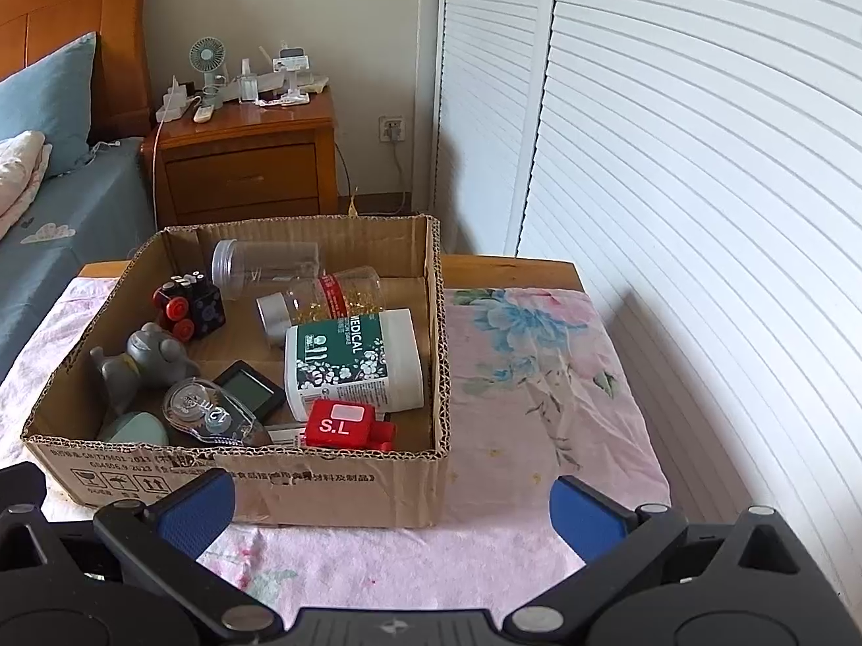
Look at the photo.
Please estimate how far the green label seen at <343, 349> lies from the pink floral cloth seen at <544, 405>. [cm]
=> 15.3 cm
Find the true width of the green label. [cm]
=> 5.4 cm
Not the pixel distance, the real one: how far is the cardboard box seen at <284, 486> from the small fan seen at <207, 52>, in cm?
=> 125.1 cm
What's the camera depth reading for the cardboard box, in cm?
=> 24.2 cm
